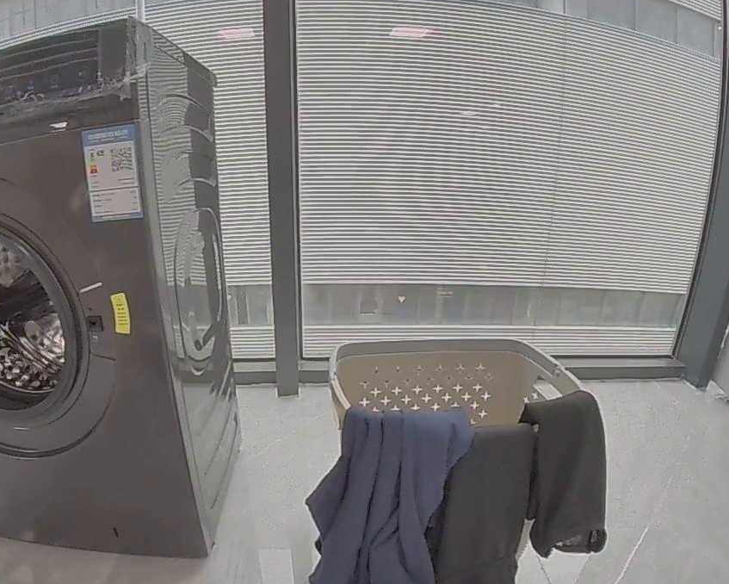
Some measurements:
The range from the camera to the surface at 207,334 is seventy-five centimetres.
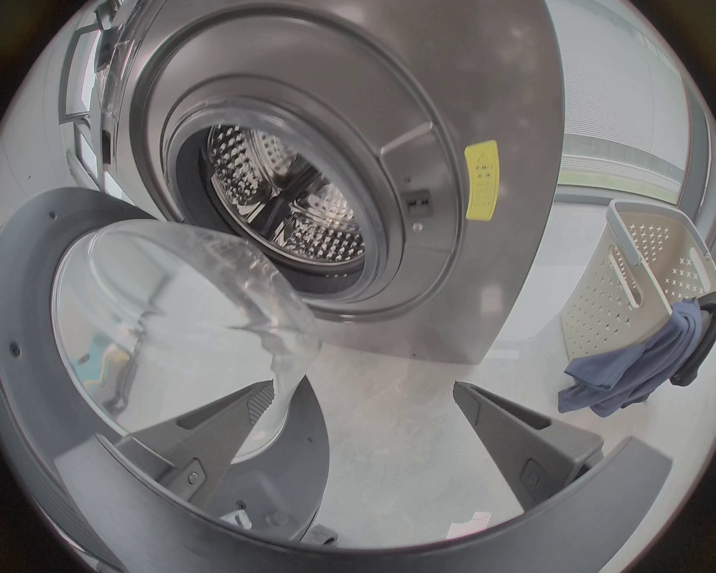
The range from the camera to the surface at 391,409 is forty-five centimetres.
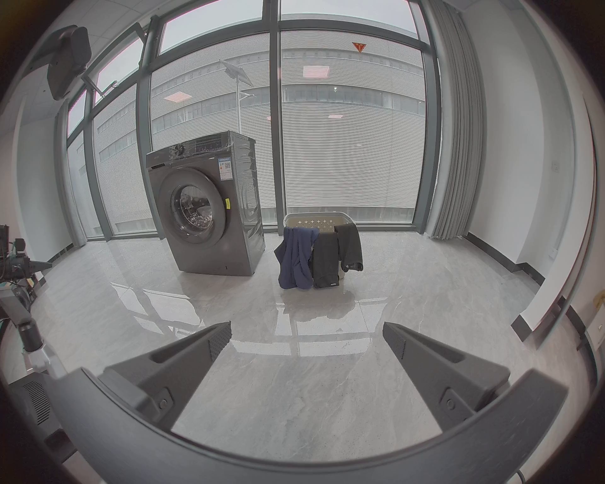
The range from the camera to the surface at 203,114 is one hundred fourteen centimetres.
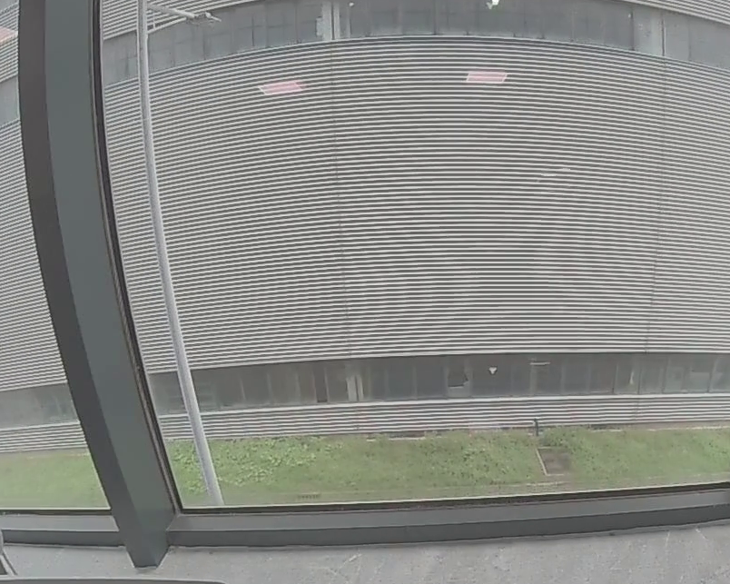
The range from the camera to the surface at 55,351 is ninety-nine centimetres.
